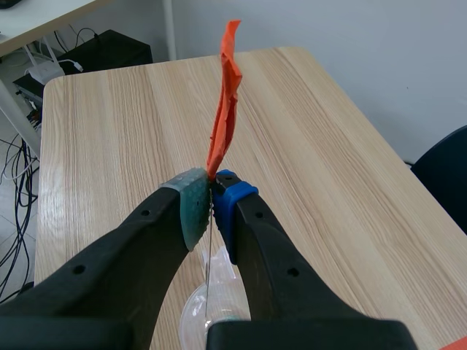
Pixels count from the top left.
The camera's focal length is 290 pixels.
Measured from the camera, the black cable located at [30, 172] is 1286 mm away.
